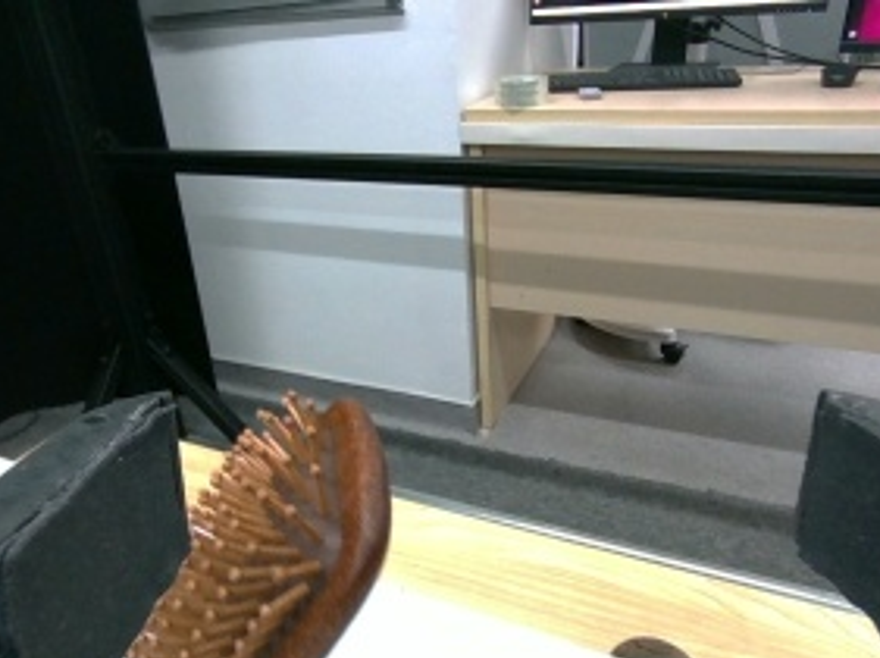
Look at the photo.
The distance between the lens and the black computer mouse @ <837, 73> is 1.244 meters.
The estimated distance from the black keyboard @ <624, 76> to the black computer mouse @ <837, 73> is 0.393 meters.
